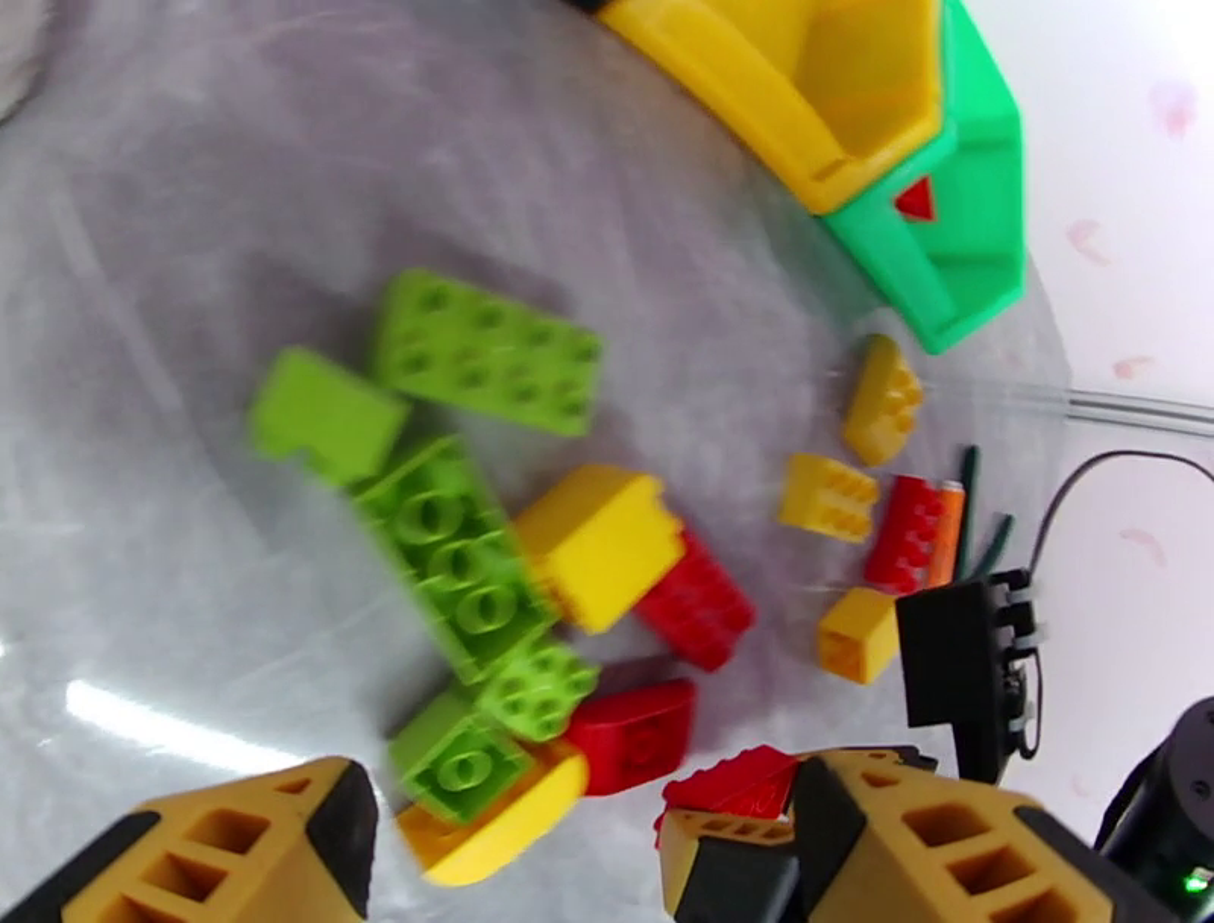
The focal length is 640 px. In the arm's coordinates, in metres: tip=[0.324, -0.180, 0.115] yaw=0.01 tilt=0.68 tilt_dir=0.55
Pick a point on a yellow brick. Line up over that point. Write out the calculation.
Yellow brick: pixel (600, 536)
Where the gripper would land: (383, 594)
Offset right in the picture ≈ 0.054 m
Offset up in the picture ≈ 0.017 m
Picture right, in the arm's axes = (cos(yaw), sin(yaw)) = (cos(0.01), sin(0.01)) = (1.000, 0.010)
Picture up, in the arm's axes = (-sin(yaw), cos(yaw)) = (-0.010, 1.000)
Move = offset right × picture right + offset up × picture up = 0.054 × (1.000, 0.010) + 0.017 × (-0.010, 1.000) = (0.054, 0.018) m
Goal = tip + move = (0.324, -0.180) + (0.054, 0.018) = (0.378, -0.162) m
Length of the move = √(0.054² + 0.018²) = 0.057 m
Lined up before moving (within 0.02 m)? 0.057 ≥ 0.02, so no
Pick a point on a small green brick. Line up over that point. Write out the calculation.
Small green brick: pixel (457, 343)
Where the gripper would land: (383, 594)
Offset right in the picture ≈ 0.017 m
Offset up in the picture ≈ 0.070 m
Picture right, in the arm's axes = (cos(yaw), sin(yaw)) = (cos(0.01), sin(0.01)) = (1.000, 0.010)
Picture up, in the arm's axes = (-sin(yaw), cos(yaw)) = (-0.010, 1.000)
Move = offset right × picture right + offset up × picture up = 0.017 × (1.000, 0.010) + 0.070 × (-0.010, 1.000) = (0.016, 0.070) m
Goal = tip + move = (0.324, -0.180) + (0.016, 0.070) = (0.340, -0.110) m
Length of the move = √(0.016² + 0.070²) = 0.072 m
Lined up before moving (within 0.02 m)? 0.072 ≥ 0.02, so no
